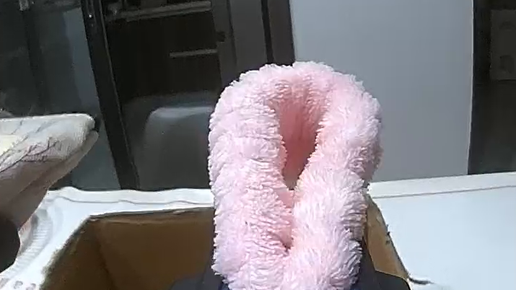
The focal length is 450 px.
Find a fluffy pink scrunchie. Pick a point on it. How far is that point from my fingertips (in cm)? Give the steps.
Where the fingertips would meet: pixel (290, 245), depth ≈ 12.9 cm
Fluffy pink scrunchie: pixel (294, 135), depth ≈ 13.6 cm
Ahead = object depth - fingertip depth = 13.6 - 12.9 = 0.7 cm
Right of the fingertips ≈ 0.1 cm
Down from the fingertips ≈ -3.3 cm
Total distance = sqrt(ahead^2 + right^2 + down^2) = sqrt(0.7^2 + 0.1^2 + (-3.3)^2) = 3.4 cm
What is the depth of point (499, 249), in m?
0.459
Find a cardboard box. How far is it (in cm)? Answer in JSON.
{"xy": [117, 269], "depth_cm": 34.8}
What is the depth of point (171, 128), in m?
0.717
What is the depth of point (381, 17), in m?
1.340
